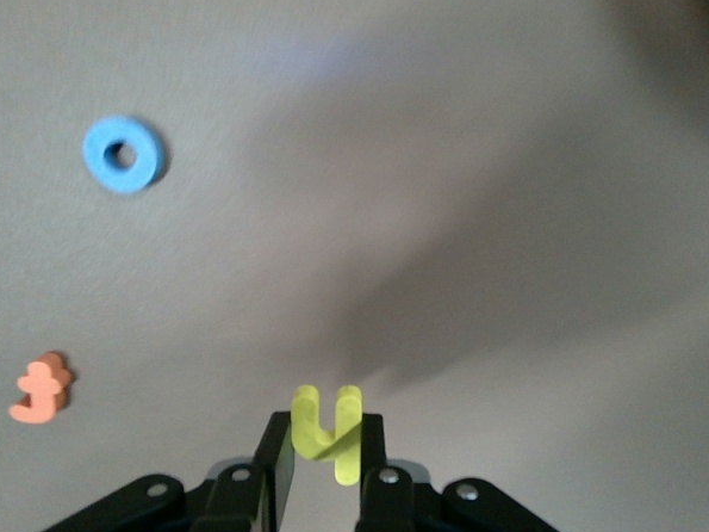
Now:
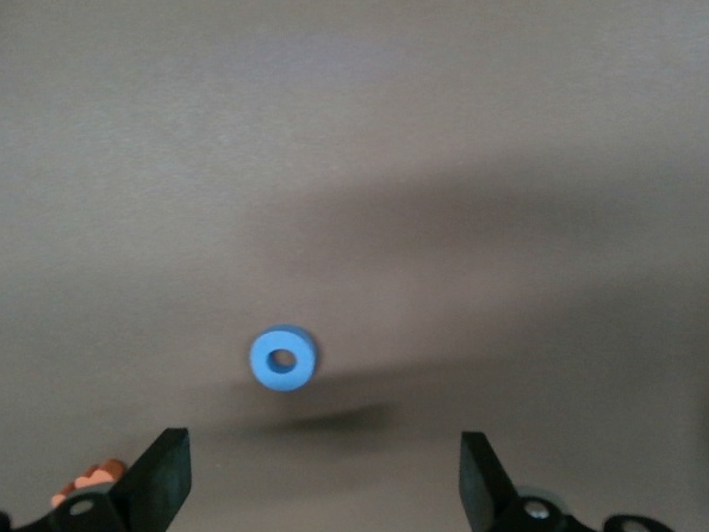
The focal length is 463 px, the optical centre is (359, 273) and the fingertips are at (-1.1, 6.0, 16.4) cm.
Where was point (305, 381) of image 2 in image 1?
[146, 184]
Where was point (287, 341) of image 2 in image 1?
[128, 132]
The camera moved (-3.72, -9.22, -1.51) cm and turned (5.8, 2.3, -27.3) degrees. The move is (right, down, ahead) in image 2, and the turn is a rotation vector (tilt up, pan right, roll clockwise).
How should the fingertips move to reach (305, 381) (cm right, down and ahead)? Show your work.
In image 1: (146, 184)
Lens distortion: small
Without the rotation = (146, 184) rotated by (-5.8, -2.3, 27.3) degrees = (183, 138)
Parallax in y = 138 - 381 = -243 px
Pixels from centre = 138 - 273 = -135 px
Depth = (focal length * move down - pixels from centre * move ahead) / parallax = (463 * (-9.22) - (-135) * (-1.51)) / (-243) = (-4268.86 - 203.85) / (-243) = -4472.71 / (-243) = 18.4 cm
Right of the camera = (x - centre x) * depth / focal length = (305 - 359) * 18.4 / 463 = -2.1 cm
Down from the camera = (y - centre y) * depth / focal length = (381 - 273) * 18.4 / 463 = 4.3 cm
From the fingertips = (right, down, depth) - fingertips = (-2.1, 4.3, 18.4) - (-1.1, 6.0, 16.4) = (-1.0, -1.7, 2.0) cm
Between the fingers? no
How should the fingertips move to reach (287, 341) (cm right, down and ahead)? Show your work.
In image 1: (128, 132)
Lens distortion: small
Without the rotation = (128, 132) rotated by (-5.8, -2.3, 27.3) degrees = (193, 86)
Parallax in y = 86 - 341 = -255 px
Pixels from centre = 86 - 273 = -187 px
Depth = (focal length * move down - pixels from centre * move ahead) / parallax = (463 * (-9.22) - (-187) * (-1.51)) / (-255) = (-4268.86 - 282.37) / (-255) = -4551.23 / (-255) = 17.8 cm
Right of the camera = (x - centre x) * depth / focal length = (287 - 359) * 17.8 / 463 = -2.8 cm
Down from the camera = (y - centre y) * depth / focal length = (341 - 273) * 17.8 / 463 = 2.6 cm
From the fingertips = (right, down, depth) - fingertips = (-2.8, 2.6, 17.8) - (-1.1, 6.0, 16.4) = (-1.7, -3.4, 1.4) cm
Between the fingers? no
